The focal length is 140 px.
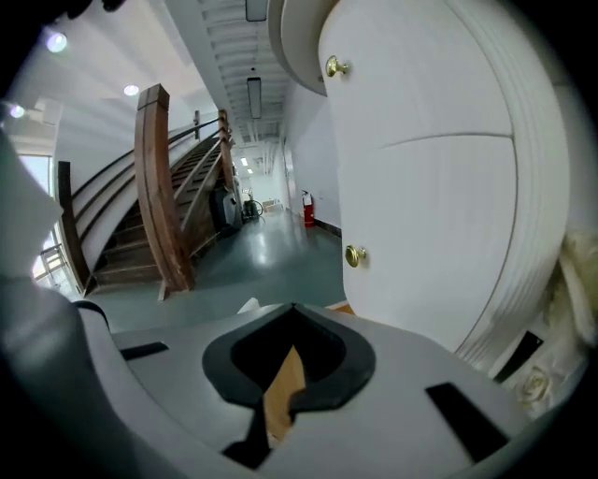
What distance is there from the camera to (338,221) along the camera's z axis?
1348 mm

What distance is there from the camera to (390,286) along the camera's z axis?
135mm

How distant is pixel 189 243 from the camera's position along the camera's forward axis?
1.124 metres

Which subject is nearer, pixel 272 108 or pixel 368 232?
pixel 368 232

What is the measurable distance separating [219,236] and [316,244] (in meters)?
1.560

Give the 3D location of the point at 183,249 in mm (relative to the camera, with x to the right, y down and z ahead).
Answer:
(-734, 85, 785)

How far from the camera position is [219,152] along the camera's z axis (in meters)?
2.659

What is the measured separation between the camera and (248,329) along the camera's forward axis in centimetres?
6.7

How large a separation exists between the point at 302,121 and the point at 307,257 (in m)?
2.020

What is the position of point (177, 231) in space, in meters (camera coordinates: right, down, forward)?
(-0.743, -0.030, 0.735)

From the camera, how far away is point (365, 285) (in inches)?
6.74

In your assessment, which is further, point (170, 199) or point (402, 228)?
point (170, 199)

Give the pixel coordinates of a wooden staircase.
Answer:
[154,186]

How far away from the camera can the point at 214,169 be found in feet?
7.294

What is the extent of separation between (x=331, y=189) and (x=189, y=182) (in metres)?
1.404

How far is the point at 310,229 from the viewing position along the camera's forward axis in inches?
75.14

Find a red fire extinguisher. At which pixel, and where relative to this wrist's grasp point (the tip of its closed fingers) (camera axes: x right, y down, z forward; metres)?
[307,210], offset (0.186, -0.431, 1.972)

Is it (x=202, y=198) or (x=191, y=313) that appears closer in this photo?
(x=191, y=313)

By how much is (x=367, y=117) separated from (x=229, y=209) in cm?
253.7
